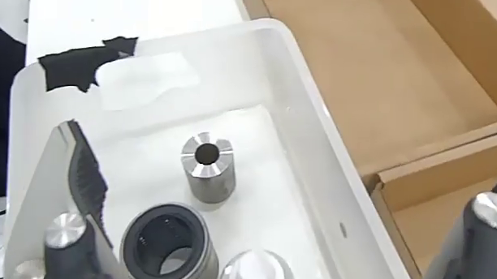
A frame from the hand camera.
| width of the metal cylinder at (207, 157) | 3cm |
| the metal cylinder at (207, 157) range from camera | 29cm |
